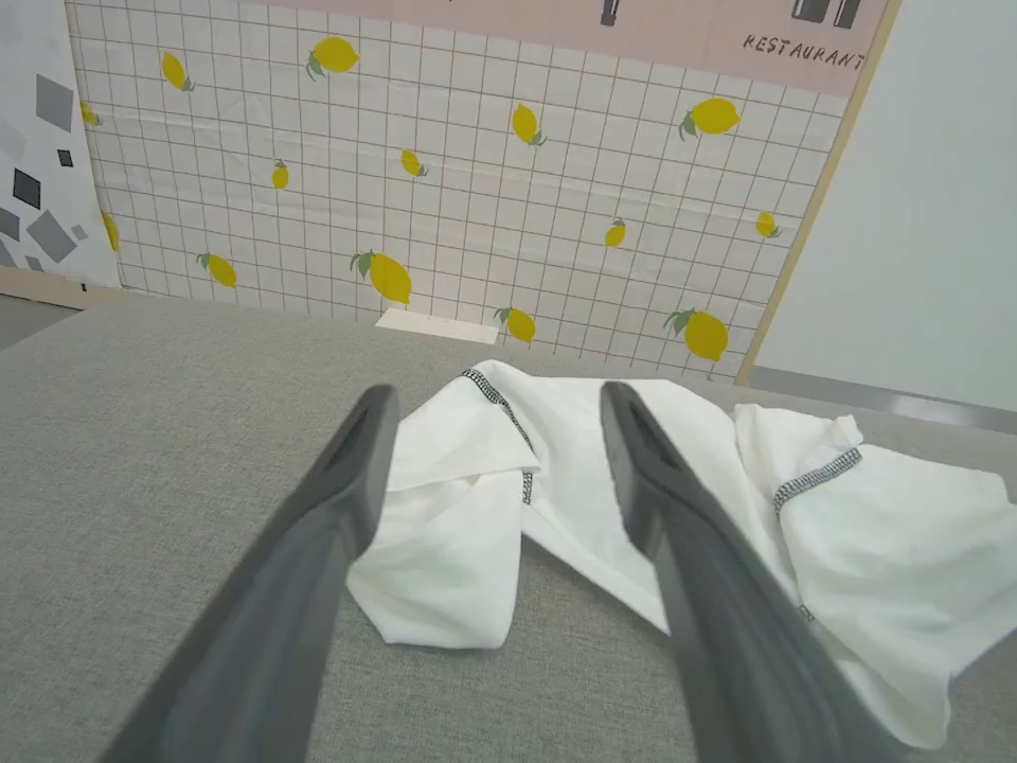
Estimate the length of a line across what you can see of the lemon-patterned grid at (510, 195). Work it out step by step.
Actual span ≈ 124.7 cm
Edge pixels: (91, 127), (792, 241)
Apparent span = sqrt((792 - 91)^2 + (241 - 127)^2) = 710 px
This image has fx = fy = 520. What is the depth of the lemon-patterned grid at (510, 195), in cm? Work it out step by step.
Distance from the camera = focal length * actual span / apparent span = 520 * 124.7 / 710 = 91.3 cm
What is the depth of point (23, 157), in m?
0.971
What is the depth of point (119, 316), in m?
0.458
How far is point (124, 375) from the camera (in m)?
0.372
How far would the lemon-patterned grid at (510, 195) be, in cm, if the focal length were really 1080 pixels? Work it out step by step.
Distance from the camera = focal length * actual span / apparent span = 1080 * 124.7 / 710 = 189.7 cm
